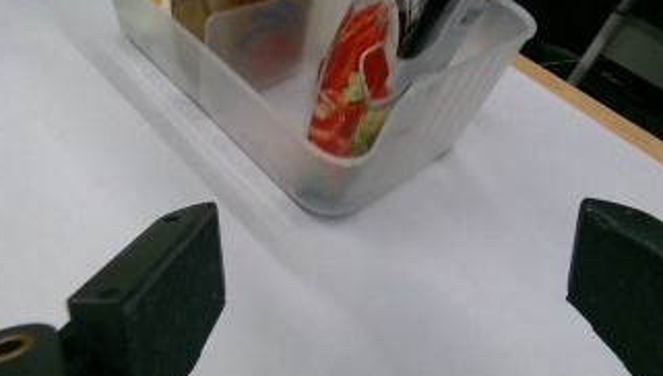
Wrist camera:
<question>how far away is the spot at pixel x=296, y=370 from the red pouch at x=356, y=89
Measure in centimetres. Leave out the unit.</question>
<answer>12.7</answer>
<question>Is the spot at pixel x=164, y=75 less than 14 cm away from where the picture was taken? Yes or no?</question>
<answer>No.</answer>
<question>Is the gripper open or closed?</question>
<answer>It is open.</answer>
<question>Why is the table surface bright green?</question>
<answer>It isn't green; it's white.</answer>
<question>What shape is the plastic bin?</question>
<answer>It is a rectangular open-topped box with rounded corners.</answer>
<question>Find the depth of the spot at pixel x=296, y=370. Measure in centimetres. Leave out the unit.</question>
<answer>18.3</answer>
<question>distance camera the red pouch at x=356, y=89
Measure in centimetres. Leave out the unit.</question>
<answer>21.2</answer>
